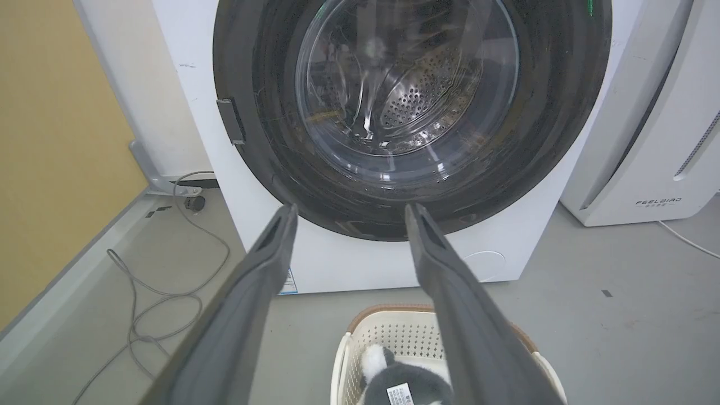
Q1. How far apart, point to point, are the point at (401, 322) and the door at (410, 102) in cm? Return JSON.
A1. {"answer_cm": 38}

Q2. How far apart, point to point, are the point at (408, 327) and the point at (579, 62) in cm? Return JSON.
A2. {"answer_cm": 48}

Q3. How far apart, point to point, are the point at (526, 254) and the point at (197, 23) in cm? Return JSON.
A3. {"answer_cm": 71}

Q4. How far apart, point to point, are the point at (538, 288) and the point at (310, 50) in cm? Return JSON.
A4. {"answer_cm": 72}

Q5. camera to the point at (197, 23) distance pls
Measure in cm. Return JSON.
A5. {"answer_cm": 32}

